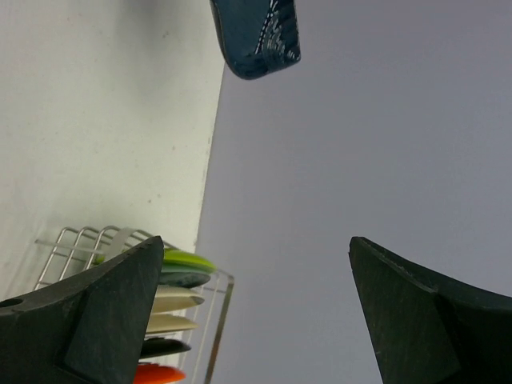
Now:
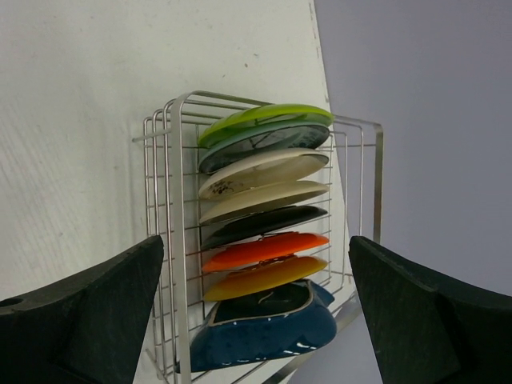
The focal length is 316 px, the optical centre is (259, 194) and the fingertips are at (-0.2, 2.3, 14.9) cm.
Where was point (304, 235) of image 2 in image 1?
[163, 368]
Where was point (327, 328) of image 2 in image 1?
out of view
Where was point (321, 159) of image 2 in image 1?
[197, 301]
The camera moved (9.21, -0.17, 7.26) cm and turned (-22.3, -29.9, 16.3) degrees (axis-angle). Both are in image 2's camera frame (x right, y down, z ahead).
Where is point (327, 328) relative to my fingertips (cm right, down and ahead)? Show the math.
In image 1: out of view, so can't triangulate
Depth ~ 29.8 cm
Right of the camera ~ 6.4 cm
Down from the camera ~ 12.8 cm
Offset = (right, down, depth) - fingertips = (6.4, 12.8, 29.8) - (-0.2, 2.3, 14.9) = (6.6, 10.5, 14.9) cm
If I closed now, would that point be between the fingertips? no
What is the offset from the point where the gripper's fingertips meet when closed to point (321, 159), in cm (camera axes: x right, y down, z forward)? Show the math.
In image 1: (197, 301)
Lens distortion: small
With the camera's turn undone = (197, 301) rotated by (22.3, 29.9, -16.3) degrees = (381, 164)
Disparity in x = 381 - 321 = 60 px
Pixels from centre = 381 - 259 = 122 px
Depth = (focal length * move right - pixels from centre * move ahead) / disparity = (316 * 9.21 - 122 * 7.26) / 60 = (2910.36 - 885.72) / 60 = 2024.64 / 60 = 33.7 cm
Right of the camera = (x - centre x) * depth / focal length = (321 - 259) * 33.7 / 316 = 6.6 cm
Down from the camera = (y - centre y) * depth / focal length = (159 - 194) * 33.7 / 316 = -3.7 cm
Offset = (right, down, depth) - fingertips = (6.6, -3.7, 33.7) - (-0.2, 2.3, 14.9) = (6.8, -6.0, 18.8) cm
If I closed now, would that point be between the fingertips? no
